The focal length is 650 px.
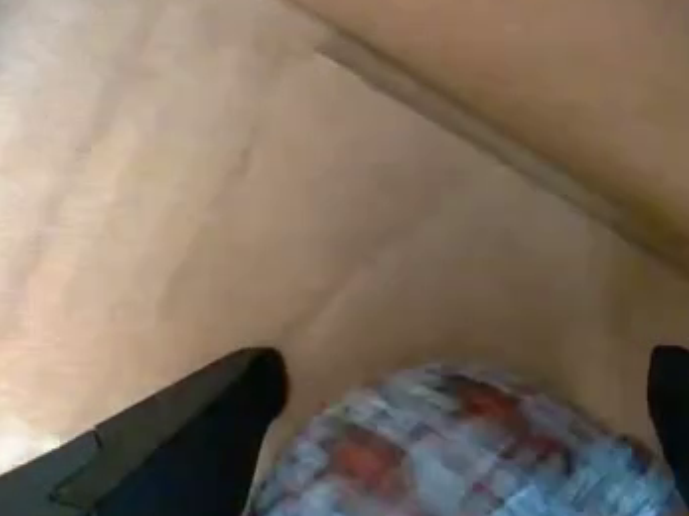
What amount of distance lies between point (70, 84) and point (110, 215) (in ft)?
0.07

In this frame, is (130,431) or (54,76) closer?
(130,431)

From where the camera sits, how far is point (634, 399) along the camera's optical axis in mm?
128

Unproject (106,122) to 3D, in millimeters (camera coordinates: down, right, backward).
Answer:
(-23, -40, -115)

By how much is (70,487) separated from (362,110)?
0.08 meters

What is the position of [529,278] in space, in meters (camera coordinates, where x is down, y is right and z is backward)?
(0.004, 0.038, -0.127)

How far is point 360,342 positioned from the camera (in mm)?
127

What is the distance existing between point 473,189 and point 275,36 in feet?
0.15

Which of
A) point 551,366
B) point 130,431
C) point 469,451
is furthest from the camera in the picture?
point 551,366

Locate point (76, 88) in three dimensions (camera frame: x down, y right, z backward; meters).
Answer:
(-0.028, -0.044, -0.113)

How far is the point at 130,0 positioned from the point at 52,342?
0.06 meters

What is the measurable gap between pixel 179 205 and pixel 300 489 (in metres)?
0.05

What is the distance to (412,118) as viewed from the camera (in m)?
0.12

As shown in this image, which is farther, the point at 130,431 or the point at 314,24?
the point at 314,24

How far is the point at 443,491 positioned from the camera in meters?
0.10

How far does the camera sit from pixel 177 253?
122mm

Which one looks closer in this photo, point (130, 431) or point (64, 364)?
point (130, 431)

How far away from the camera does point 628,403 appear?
12.8cm

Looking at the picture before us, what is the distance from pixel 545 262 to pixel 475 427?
0.04 metres

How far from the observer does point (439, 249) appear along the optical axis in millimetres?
126

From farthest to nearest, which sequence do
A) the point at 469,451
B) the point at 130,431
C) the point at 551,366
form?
the point at 551,366, the point at 469,451, the point at 130,431

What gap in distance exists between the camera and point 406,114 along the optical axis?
0.12 m

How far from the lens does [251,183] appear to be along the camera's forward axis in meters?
0.12
